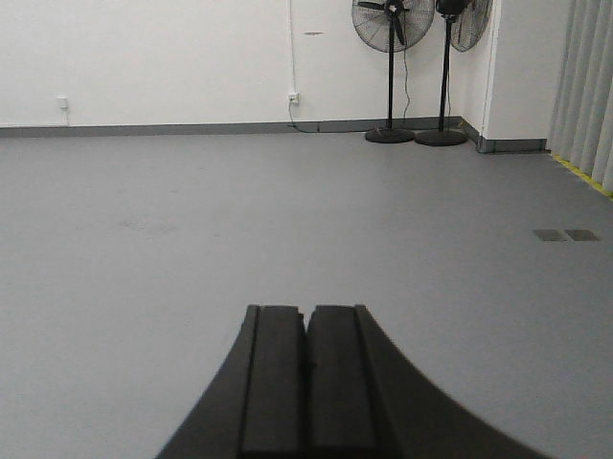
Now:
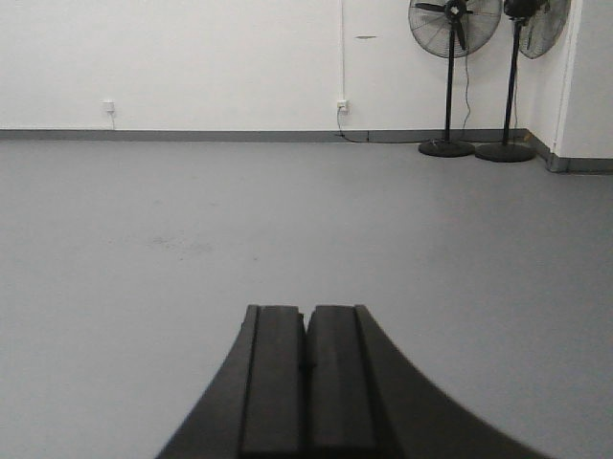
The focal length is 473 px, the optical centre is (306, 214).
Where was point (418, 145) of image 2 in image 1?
[364, 134]
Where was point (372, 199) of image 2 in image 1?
[323, 181]
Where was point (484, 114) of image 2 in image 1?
[421, 104]
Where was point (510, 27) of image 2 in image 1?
[443, 23]
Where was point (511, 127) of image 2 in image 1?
[446, 115]
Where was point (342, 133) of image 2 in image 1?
[294, 124]
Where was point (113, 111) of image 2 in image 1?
[67, 107]
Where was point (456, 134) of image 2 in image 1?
[398, 122]
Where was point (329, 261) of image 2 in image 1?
[286, 234]
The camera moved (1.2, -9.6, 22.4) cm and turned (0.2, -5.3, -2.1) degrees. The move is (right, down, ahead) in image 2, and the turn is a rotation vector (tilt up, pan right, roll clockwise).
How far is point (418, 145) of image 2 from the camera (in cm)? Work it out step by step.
In image 1: (364, 134)
Lens distortion: small
Without the rotation = (364, 134) rotated by (-0.2, 5.3, 2.1) degrees = (412, 137)
Shift in y = 137 - 145 = -8 px, too small to triangulate
Depth: about 361.5 cm
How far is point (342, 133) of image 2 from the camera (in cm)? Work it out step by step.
In image 1: (294, 124)
Lens distortion: small
Without the rotation = (294, 124) rotated by (-0.2, 5.3, 2.1) degrees = (341, 126)
Shift in y = 126 - 133 = -7 px, too small to triangulate
Depth: about 380.6 cm
